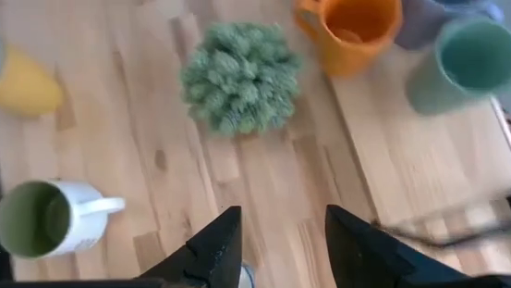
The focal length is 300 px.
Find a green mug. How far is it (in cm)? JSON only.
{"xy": [470, 66], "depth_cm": 35.5}
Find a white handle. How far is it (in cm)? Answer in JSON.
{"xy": [107, 205], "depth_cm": 37.5}
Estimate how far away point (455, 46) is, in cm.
34.6
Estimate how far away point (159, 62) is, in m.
0.476
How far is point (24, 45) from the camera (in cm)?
48.7
